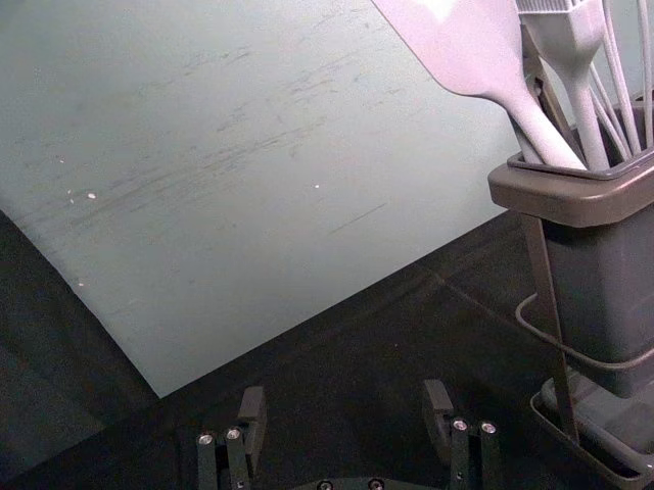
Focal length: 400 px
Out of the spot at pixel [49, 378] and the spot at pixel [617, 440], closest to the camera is the spot at pixel [617, 440].
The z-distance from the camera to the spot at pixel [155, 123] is 58.7 cm.
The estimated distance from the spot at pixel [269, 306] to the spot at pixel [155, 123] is 35.4 cm.
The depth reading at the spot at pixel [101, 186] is 58.5 cm.
